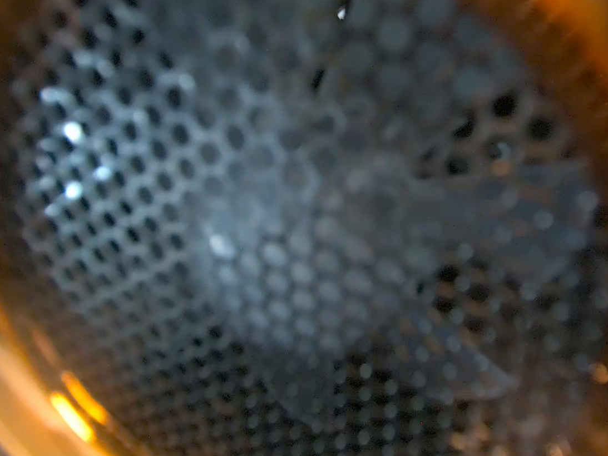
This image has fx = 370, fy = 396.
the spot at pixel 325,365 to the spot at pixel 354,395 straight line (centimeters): 4
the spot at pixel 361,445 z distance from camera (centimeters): 7
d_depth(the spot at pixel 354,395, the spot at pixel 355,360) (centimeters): 3
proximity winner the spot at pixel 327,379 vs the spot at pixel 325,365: spot at pixel 325,365
